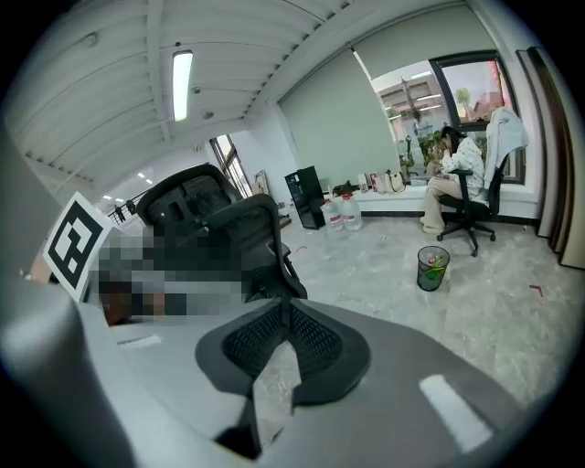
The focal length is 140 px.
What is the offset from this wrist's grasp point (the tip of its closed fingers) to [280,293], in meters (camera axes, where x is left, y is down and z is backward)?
(0.043, 0.275, -0.557)

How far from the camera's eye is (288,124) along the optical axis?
2517mm

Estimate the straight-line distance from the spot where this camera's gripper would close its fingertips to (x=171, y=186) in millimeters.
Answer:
402

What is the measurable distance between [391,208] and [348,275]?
1.299 metres

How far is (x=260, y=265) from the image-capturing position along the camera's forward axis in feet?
1.902

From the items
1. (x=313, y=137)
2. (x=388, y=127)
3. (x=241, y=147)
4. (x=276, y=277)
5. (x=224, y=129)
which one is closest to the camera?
(x=276, y=277)

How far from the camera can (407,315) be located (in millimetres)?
703

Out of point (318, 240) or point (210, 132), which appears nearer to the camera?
point (318, 240)

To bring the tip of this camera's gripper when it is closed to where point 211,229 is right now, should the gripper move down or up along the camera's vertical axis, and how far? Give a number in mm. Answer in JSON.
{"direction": "up", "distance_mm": 52}

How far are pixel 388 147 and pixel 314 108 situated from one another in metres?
1.416

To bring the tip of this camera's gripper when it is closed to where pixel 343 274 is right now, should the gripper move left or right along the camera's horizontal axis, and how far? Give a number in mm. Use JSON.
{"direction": "right", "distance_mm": 553}

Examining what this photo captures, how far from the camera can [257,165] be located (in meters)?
3.778

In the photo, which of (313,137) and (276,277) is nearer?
(276,277)

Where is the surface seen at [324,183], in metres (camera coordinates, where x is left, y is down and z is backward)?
(-0.704, -0.936, -2.661)

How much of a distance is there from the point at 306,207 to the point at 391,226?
1.385 metres

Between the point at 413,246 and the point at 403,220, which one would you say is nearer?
the point at 413,246

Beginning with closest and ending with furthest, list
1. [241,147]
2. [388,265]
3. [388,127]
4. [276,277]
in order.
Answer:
1. [276,277]
2. [388,265]
3. [388,127]
4. [241,147]

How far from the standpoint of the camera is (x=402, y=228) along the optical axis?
1511mm

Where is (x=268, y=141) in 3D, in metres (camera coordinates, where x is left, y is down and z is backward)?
(0.519, -2.111, -2.946)

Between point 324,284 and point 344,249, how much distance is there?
57.5 centimetres

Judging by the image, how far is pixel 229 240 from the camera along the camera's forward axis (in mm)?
432

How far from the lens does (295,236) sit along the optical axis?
2587mm

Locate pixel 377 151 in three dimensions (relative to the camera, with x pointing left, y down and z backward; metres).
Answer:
(-1.283, -1.156, -1.676)

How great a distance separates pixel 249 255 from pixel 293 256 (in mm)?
1521

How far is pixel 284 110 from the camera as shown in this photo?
2.363 m

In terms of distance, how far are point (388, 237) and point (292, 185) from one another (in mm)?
1711

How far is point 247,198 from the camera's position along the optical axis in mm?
416
